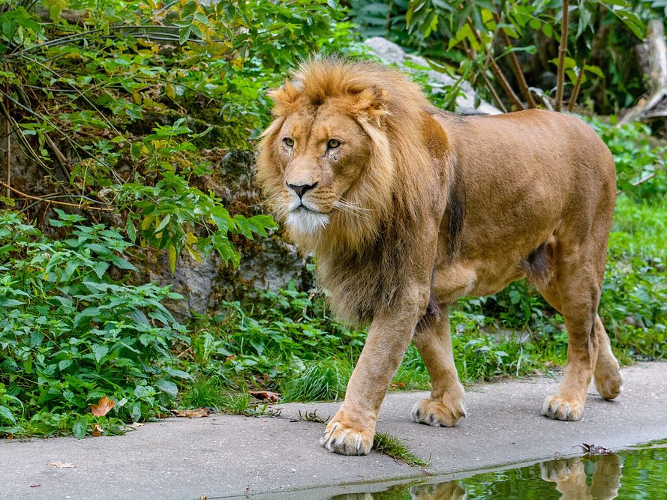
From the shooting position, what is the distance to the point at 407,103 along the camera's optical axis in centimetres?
437

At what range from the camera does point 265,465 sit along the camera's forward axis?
12.4ft

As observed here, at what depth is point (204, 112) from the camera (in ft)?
21.4

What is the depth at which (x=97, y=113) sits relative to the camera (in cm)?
594

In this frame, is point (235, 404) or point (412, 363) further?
point (412, 363)

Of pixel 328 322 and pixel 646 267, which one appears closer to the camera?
pixel 328 322

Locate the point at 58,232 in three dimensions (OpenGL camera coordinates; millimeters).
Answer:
(-1827, 115, -5708)

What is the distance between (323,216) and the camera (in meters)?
3.99

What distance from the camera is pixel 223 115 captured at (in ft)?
20.1

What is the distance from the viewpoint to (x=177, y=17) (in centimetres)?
677

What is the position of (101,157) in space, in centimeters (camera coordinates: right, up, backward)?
(-150, 60, -554)

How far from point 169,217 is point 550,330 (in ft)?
13.0

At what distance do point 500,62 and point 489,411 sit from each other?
10094 millimetres

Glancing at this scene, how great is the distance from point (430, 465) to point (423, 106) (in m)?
1.86

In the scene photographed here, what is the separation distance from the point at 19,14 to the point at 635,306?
5.39 m

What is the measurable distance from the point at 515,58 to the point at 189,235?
4236mm

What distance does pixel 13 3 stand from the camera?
4.86m

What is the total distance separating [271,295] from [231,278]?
0.31m

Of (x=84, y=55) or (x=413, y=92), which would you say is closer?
(x=413, y=92)

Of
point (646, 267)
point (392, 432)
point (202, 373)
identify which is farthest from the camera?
point (646, 267)

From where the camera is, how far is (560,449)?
4555mm

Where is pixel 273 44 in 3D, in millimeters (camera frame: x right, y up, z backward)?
(-378, 1295, -5418)

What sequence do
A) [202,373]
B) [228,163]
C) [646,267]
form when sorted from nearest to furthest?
[202,373] → [228,163] → [646,267]
